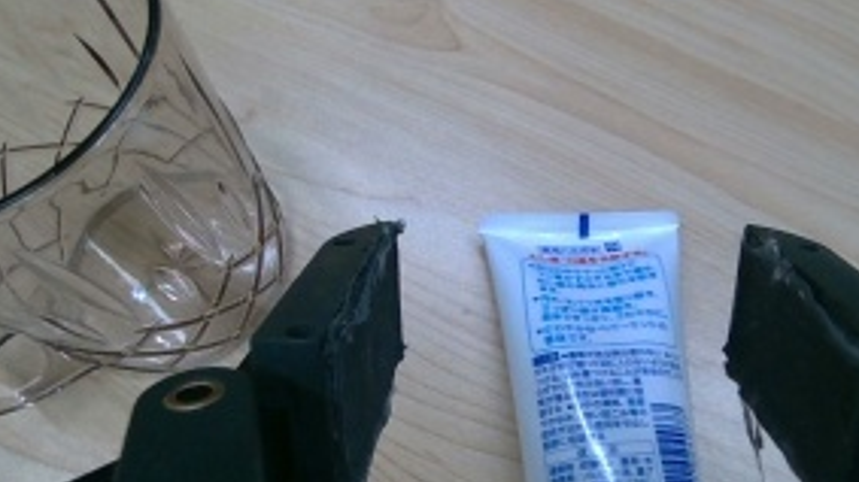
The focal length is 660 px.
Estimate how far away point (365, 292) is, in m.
0.084
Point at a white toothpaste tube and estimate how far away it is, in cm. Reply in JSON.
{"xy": [581, 265], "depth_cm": 19.5}
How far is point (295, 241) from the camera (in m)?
0.208
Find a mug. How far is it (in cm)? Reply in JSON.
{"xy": [77, 213], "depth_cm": 11.1}
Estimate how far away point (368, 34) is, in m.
0.242
